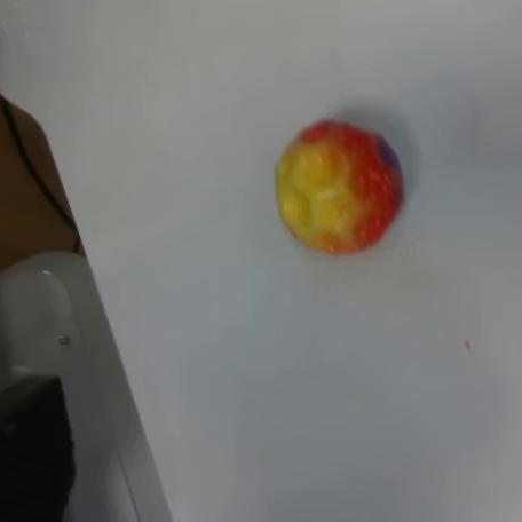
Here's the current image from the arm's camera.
<question>What's the approach distance from the fingertips to the ball?
A. 112 mm
B. 58 mm
C. 218 mm</question>
<answer>C.</answer>
